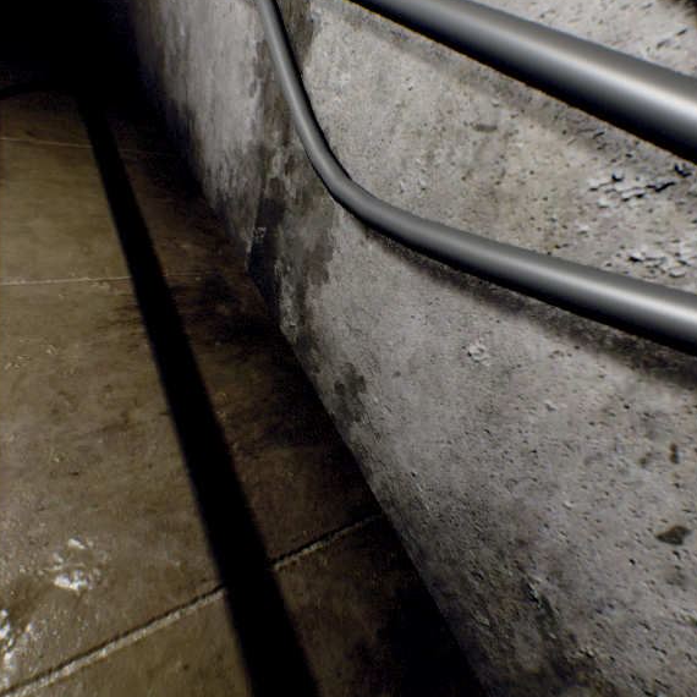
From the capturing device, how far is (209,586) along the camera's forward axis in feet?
3.17

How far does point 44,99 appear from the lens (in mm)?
2488

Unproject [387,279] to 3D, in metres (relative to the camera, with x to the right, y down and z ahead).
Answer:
(0.10, -0.19, 1.04)

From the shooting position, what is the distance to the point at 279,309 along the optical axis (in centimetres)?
165

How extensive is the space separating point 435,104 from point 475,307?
0.43 metres

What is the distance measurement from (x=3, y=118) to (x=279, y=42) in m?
2.10

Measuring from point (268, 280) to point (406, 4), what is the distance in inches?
45.0

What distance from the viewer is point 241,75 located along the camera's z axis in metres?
1.58

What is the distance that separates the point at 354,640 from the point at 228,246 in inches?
67.1

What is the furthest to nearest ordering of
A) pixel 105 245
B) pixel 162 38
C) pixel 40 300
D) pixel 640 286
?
pixel 162 38 → pixel 105 245 → pixel 40 300 → pixel 640 286

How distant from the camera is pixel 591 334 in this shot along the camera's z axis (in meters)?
0.64

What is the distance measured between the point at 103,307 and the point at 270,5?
3.81ft

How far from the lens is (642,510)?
63cm

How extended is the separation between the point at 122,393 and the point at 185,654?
0.74m

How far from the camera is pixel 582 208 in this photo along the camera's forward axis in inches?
24.2

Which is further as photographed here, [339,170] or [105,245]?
[105,245]

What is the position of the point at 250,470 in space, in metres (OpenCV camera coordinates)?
(-0.30, 0.37, 1.20)

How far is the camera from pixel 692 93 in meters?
0.43

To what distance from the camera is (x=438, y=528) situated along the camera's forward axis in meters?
1.04

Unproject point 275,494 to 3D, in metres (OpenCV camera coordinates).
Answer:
(-0.22, 0.43, 1.17)

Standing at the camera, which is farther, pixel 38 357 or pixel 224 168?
pixel 224 168

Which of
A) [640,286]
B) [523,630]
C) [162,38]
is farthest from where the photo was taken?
[162,38]

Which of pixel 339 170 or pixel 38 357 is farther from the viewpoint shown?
pixel 38 357
